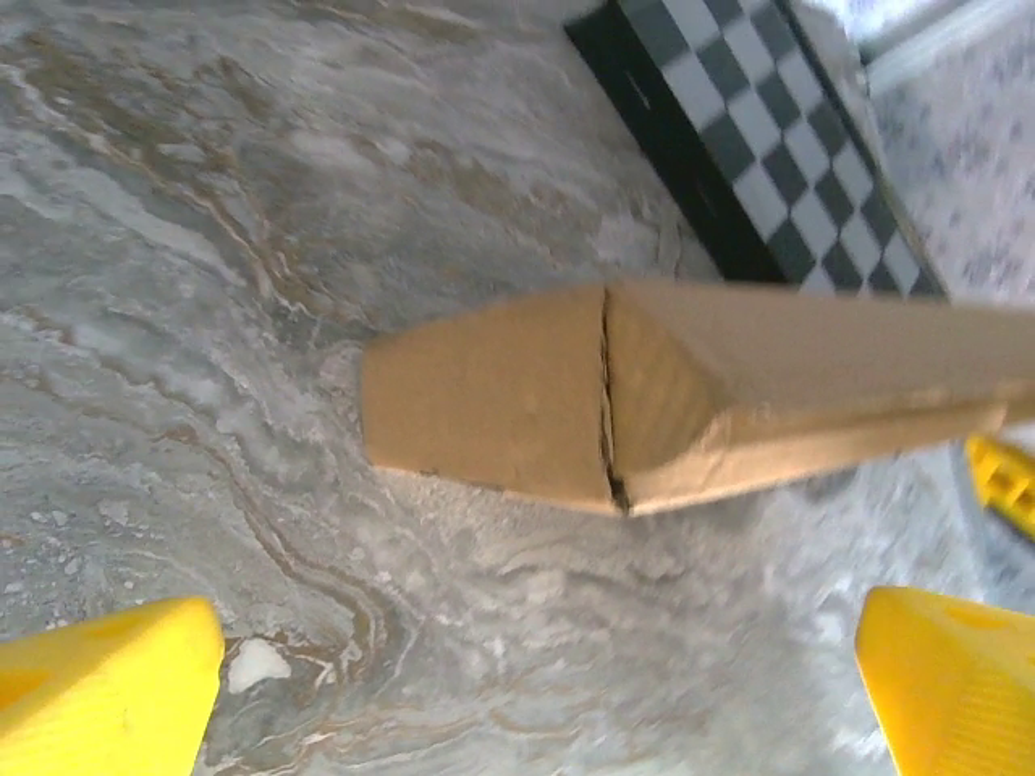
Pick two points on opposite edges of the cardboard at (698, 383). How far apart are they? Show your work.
Physical size ≈ 5.4 cm
Edges: (698, 285), (698, 501)
Size in pixels = 501 − 285 = 216 px
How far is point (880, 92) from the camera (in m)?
0.67
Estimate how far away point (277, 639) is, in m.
0.24
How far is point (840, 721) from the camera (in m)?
0.41
